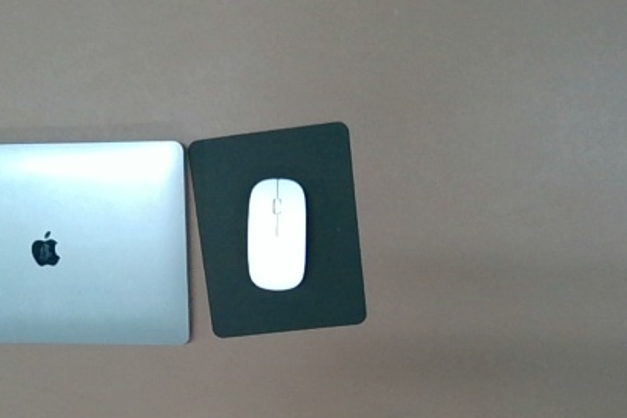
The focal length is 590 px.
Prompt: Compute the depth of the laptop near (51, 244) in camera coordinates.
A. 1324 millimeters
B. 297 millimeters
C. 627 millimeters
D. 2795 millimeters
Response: C

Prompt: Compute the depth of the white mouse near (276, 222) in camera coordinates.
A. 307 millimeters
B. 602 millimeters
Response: B

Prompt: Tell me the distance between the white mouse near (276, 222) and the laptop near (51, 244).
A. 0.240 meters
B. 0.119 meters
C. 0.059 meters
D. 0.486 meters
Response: A

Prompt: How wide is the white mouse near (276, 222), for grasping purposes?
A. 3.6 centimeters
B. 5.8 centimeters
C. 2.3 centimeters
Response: B

